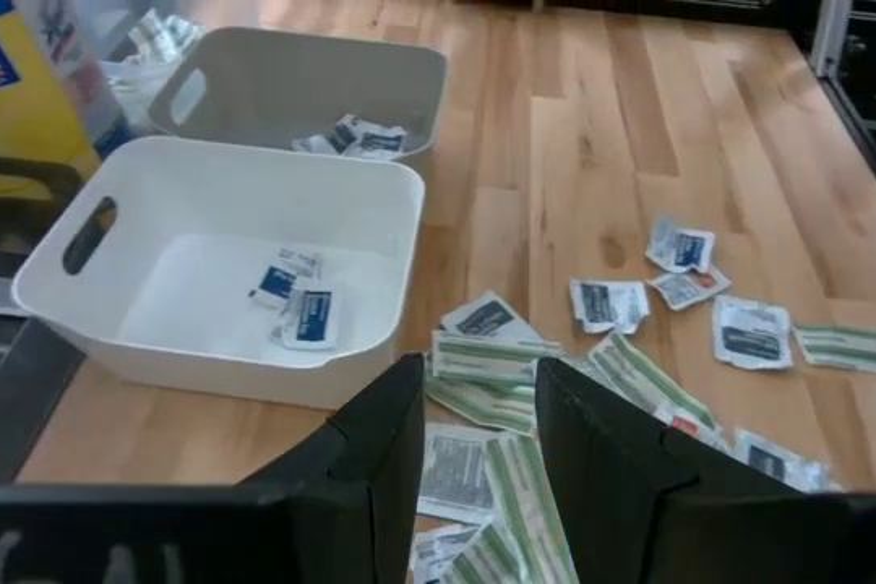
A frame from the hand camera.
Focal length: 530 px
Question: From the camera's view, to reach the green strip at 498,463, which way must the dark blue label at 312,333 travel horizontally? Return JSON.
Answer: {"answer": "right"}

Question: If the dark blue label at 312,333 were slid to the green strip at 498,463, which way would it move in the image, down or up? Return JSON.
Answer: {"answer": "down"}

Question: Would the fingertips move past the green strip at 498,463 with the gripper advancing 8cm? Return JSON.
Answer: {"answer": false}

